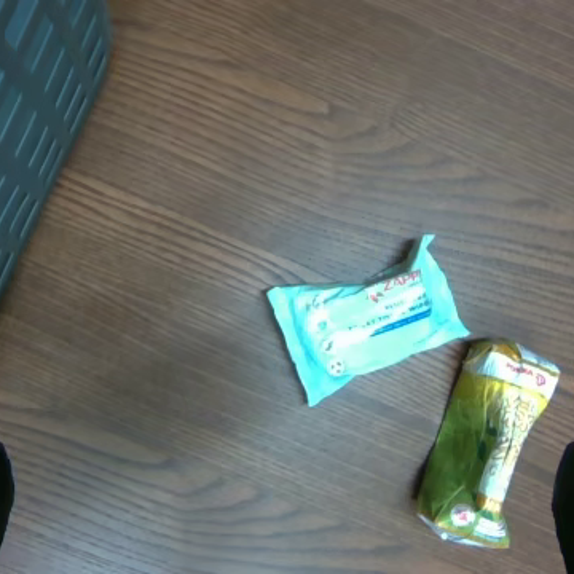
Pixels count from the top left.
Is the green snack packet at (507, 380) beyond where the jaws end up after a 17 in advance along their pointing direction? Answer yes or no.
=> No.
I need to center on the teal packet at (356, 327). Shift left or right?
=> Right.
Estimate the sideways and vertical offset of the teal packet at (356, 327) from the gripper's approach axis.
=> 2.2 in right, 4.2 in down.
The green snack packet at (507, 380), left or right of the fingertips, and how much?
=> 6.1 in right.
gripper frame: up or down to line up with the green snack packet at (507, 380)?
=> Down.
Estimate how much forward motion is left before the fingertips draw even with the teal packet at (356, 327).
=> 9.2 in.
